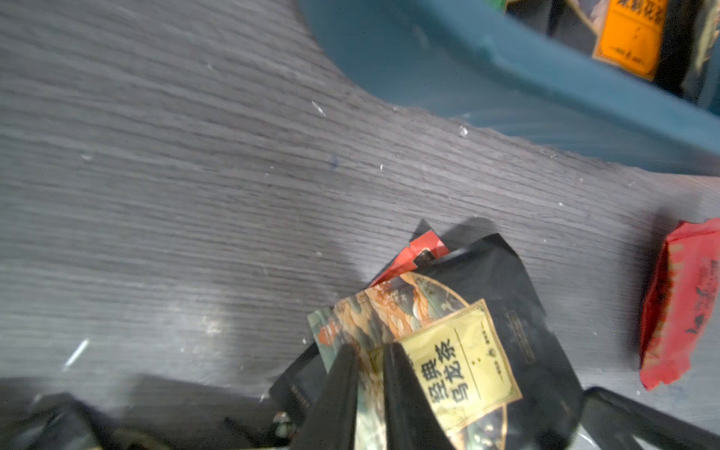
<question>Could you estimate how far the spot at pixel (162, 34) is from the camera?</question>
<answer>Around 0.07 meters.</answer>
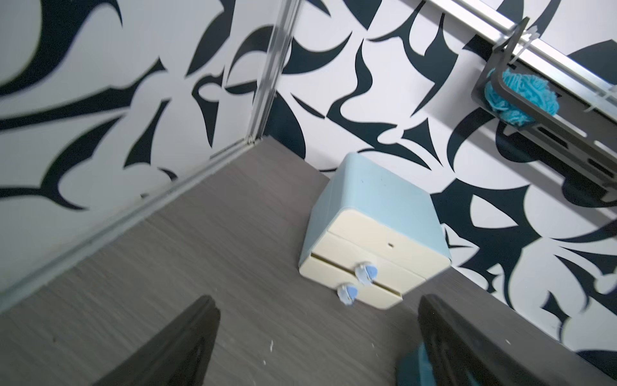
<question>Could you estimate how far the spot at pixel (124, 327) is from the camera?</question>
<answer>Around 0.23 meters.</answer>
